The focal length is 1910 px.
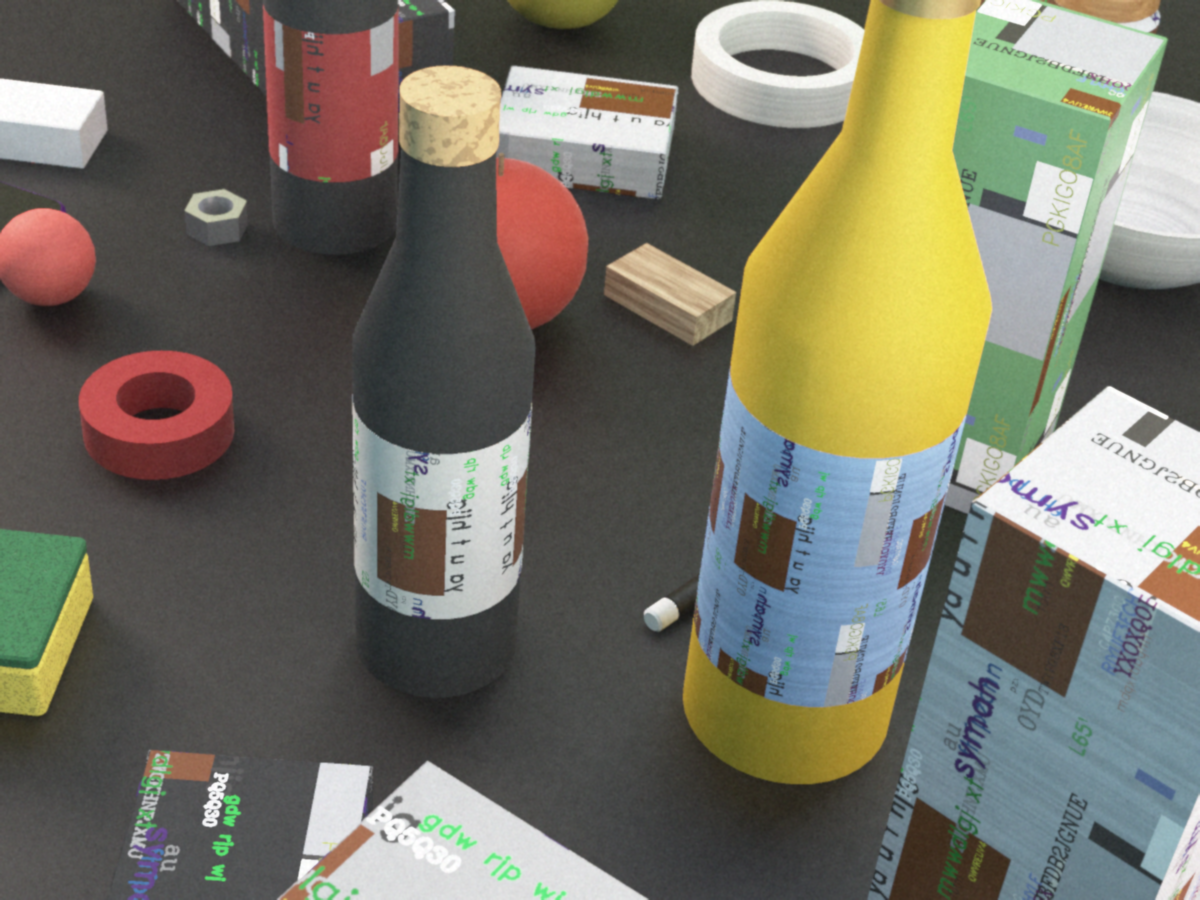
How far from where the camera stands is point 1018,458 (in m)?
0.77

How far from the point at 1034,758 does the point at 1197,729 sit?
52 millimetres

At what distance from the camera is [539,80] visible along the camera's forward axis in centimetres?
99.0

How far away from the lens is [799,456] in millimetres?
582

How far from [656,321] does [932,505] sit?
29.4 centimetres

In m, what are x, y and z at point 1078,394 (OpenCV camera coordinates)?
(0.216, -0.025, 0.861)

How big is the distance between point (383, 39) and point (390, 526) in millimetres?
292

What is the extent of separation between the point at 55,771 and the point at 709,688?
0.23m

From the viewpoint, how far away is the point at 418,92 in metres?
0.56

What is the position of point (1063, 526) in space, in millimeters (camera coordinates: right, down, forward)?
(112, 19, 462)

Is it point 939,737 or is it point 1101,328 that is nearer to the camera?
point 939,737

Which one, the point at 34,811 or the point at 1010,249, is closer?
the point at 34,811

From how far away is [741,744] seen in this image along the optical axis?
66.7cm

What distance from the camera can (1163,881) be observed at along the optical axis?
1.583 ft

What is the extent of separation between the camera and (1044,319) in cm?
72.2

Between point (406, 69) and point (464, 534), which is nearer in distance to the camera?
point (464, 534)

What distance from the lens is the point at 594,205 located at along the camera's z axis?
0.95 m
